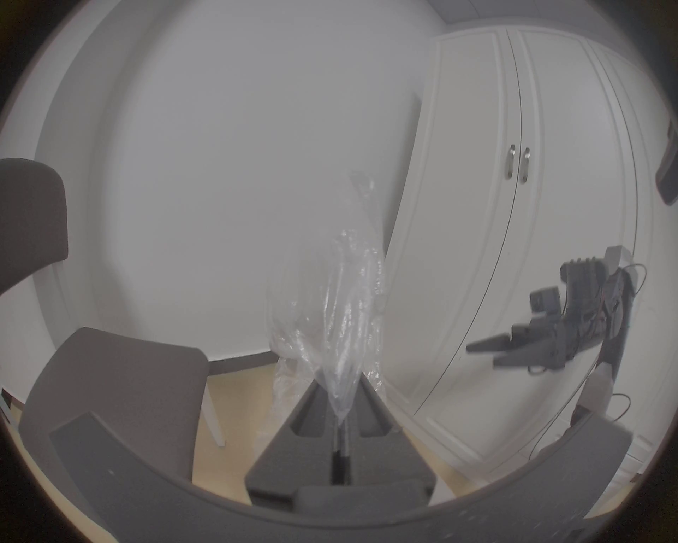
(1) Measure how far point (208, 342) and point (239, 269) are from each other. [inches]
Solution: Approximately 13.3in
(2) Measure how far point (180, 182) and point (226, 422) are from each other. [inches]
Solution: Approximately 32.5in
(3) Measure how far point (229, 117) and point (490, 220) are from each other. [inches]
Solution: Approximately 33.2in
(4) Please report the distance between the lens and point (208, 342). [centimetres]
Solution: Approximately 62.2cm
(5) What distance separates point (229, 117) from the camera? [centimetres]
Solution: Approximately 40.4cm
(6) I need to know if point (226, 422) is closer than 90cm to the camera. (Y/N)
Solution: Y
